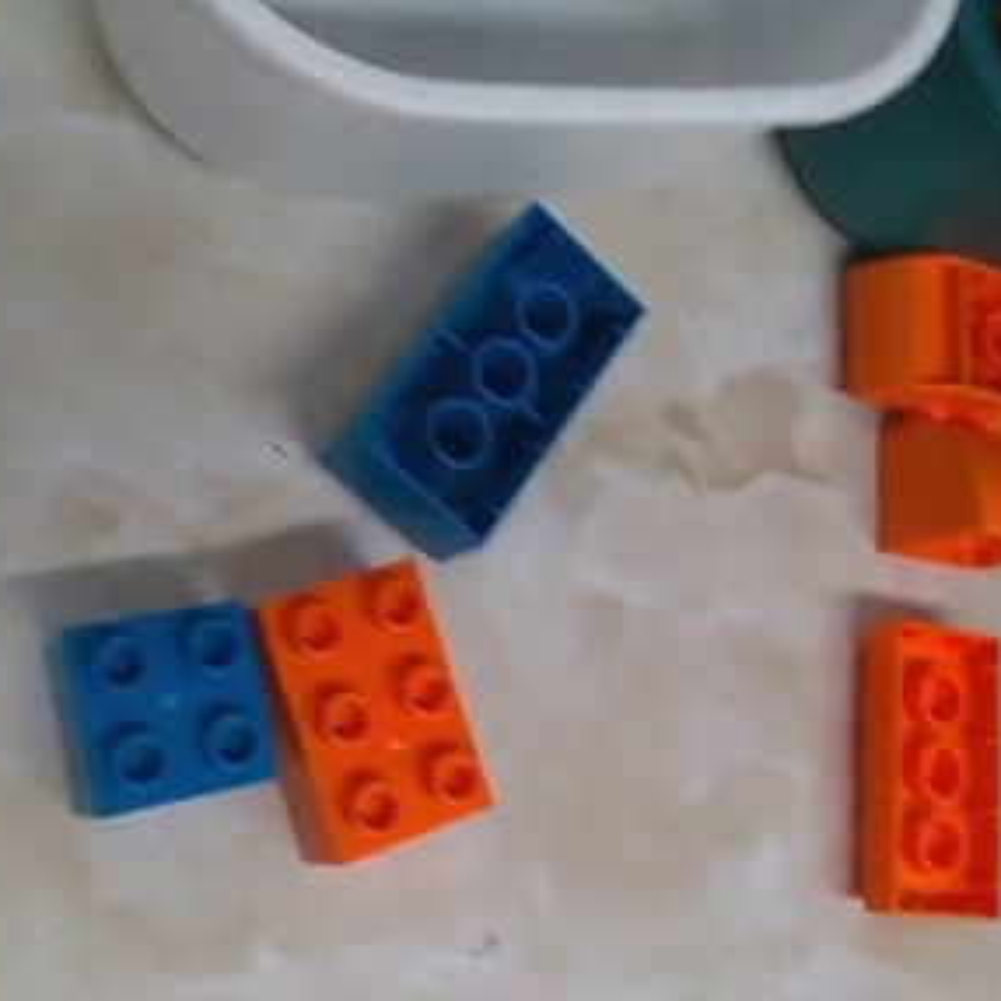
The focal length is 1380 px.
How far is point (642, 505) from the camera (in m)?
0.29
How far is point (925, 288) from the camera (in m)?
0.31
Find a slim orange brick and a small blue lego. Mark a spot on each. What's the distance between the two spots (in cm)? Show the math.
Slim orange brick: pixel (379, 750), depth ≈ 24.0 cm
Small blue lego: pixel (162, 694), depth ≈ 22.7 cm
Difference across the image ≈ 3.7 cm
Depth difference = 24.0 − 22.7 = 1.3 cm
Total distance = √(difference across the image² + depth difference²) = √(3.7² + 1.3²) = 3.9 cm
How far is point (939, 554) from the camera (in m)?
0.32
